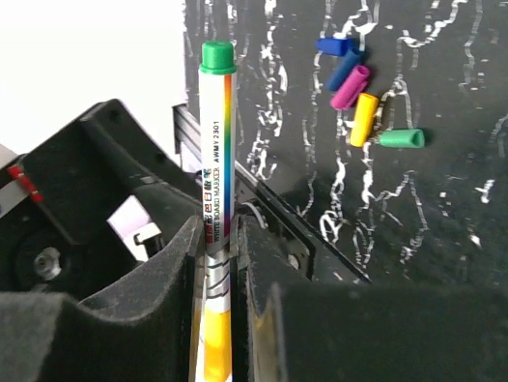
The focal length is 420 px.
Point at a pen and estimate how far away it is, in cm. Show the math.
Pixel: (216, 157)
Edge pixels: (202, 212), (233, 212)
Span in the image = 233 - 202 = 31 px
Real span: about 1.0 cm
Distance = focal length * real span / span in the image = 420 * 1.0 / 31 = 13.5 cm
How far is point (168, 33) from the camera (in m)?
0.653
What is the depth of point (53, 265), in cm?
20.1
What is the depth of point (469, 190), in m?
0.259
